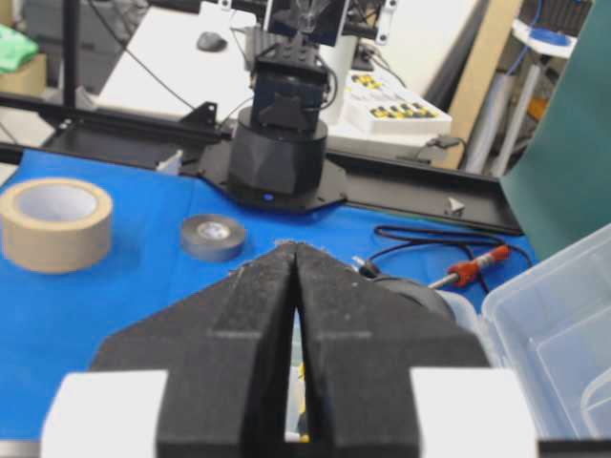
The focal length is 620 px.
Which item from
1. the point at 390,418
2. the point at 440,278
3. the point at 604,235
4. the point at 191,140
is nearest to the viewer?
the point at 390,418

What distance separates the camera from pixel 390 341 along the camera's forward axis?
0.291ft

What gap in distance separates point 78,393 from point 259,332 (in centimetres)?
2.7

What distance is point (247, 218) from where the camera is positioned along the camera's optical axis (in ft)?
2.48

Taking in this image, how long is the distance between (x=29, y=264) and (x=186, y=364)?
1.912 feet

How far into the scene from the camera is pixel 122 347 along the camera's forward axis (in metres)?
0.09

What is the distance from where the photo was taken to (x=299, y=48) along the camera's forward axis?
2.261 feet

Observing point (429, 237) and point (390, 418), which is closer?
point (390, 418)

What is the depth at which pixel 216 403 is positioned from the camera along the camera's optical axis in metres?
0.08

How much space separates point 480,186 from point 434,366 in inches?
33.91

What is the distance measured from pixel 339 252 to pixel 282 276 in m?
0.59

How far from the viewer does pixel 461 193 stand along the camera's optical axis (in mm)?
887

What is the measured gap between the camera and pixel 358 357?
8.4 cm

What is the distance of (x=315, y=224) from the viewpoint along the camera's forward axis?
75.7 cm

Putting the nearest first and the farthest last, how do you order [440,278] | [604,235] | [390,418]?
[390,418] < [604,235] < [440,278]

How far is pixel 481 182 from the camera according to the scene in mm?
900

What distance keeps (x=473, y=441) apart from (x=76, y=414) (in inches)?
1.95

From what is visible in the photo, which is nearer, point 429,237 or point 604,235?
point 604,235

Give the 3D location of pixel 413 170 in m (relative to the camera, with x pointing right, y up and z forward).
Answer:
(0.165, 0.100, 0.914)

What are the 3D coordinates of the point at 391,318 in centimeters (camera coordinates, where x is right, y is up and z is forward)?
(1.4, -1.3, 9.8)

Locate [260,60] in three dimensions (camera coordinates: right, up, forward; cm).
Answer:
(-4.6, 19.5, 68.3)

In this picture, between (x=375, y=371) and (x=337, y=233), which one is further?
(x=337, y=233)
